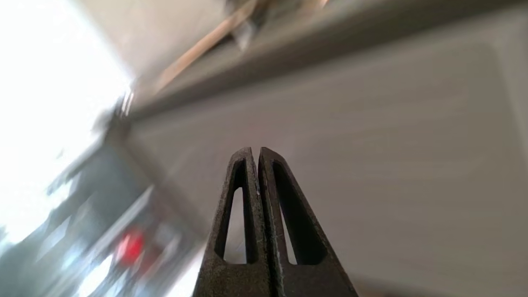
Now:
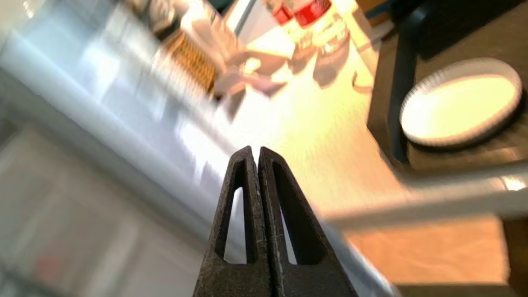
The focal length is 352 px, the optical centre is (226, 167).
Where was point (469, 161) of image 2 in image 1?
out of view
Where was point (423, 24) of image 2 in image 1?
out of view
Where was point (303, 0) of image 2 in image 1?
out of view
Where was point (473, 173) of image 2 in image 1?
out of view
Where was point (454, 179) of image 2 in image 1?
out of view
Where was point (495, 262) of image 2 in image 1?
out of view
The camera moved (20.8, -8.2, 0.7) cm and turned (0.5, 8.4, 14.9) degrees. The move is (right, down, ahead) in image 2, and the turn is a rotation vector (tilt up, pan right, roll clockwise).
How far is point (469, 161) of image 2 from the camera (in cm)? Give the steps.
In image 1: out of view, so can't triangulate
Estimated depth ≈ 31.0 cm
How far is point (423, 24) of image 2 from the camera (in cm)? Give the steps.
In image 1: out of view, so can't triangulate
Estimated depth ≈ 45.5 cm
